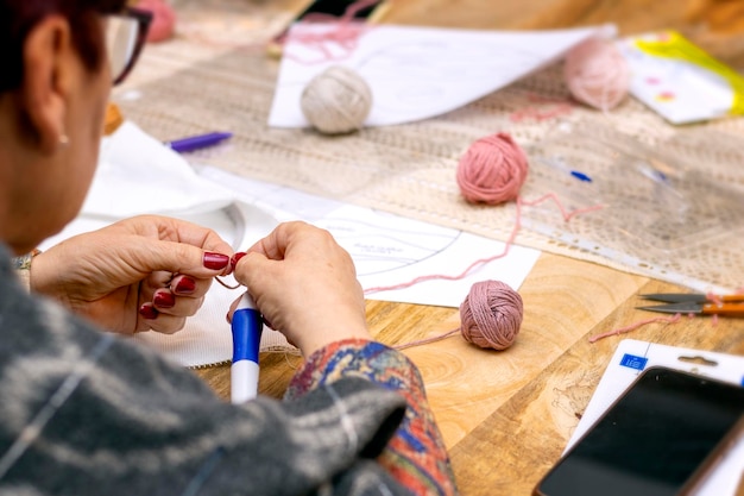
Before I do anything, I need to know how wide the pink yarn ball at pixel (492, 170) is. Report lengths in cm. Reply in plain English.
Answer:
Side to side, the width of the pink yarn ball at pixel (492, 170) is about 6.2 cm.
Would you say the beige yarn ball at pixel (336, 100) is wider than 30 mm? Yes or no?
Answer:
yes
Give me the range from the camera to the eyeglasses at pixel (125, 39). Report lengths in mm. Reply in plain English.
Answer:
The distance between the lens and the eyeglasses at pixel (125, 39) is 898 mm.
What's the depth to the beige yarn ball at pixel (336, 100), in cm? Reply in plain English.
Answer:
From the viewpoint of this photo, the beige yarn ball at pixel (336, 100) is 124.1 cm away.
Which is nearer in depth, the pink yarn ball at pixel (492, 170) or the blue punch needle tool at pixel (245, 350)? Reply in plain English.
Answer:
Looking at the pink yarn ball at pixel (492, 170) and the blue punch needle tool at pixel (245, 350), the camera sits closer to the blue punch needle tool.
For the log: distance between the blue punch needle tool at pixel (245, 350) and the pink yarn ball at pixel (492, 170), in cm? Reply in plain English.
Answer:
In the real scene, the blue punch needle tool at pixel (245, 350) and the pink yarn ball at pixel (492, 170) are separated by 30.5 cm, point to point.
